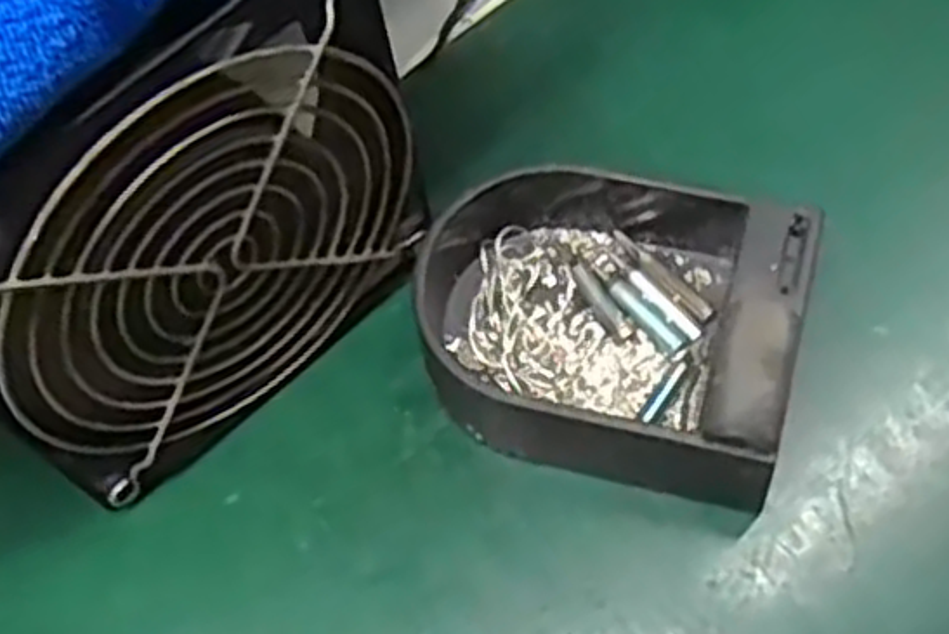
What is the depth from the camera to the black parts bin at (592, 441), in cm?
30.0
